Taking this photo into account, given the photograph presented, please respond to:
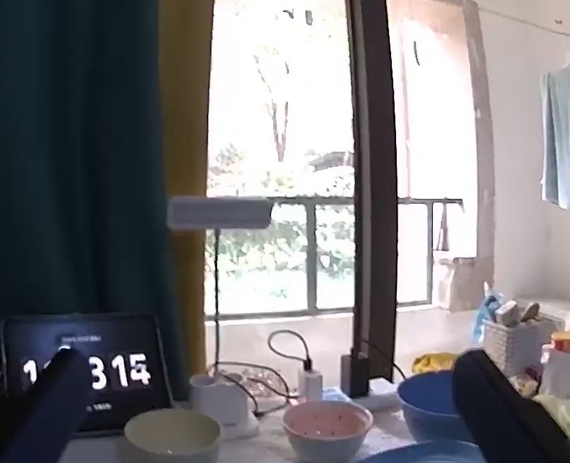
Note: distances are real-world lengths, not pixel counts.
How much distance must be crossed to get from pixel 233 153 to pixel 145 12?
41.1 cm

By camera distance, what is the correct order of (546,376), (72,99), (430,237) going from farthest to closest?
1. (430,237)
2. (72,99)
3. (546,376)

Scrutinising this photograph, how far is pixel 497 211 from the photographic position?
2.328 m

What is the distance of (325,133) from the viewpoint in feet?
3.091

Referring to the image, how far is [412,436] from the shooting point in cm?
52.5

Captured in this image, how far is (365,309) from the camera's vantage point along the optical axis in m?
0.846

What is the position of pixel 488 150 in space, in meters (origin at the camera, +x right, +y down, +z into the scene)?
(1.171, -0.461, 2.288)

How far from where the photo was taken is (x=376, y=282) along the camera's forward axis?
0.840 m

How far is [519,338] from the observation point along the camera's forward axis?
2.267ft

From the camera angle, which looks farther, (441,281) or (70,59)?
(441,281)

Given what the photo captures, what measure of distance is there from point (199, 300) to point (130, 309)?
0.110m

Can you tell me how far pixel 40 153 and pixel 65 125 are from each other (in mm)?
58

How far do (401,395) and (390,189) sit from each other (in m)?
0.419

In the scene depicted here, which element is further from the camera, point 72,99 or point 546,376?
point 72,99

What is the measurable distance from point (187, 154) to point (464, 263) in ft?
6.963

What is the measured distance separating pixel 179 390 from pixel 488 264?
7.247 ft

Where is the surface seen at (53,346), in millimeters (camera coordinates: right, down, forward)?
(-334, 167, 553)

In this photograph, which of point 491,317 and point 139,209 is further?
point 491,317

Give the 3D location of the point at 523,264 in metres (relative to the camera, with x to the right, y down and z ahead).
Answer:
(1.463, 0.201, 2.382)

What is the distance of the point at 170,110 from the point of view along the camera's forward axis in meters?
0.613

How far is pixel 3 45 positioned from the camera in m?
0.529

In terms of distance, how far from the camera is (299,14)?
88.2cm

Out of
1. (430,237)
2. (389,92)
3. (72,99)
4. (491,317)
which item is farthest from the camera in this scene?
(430,237)
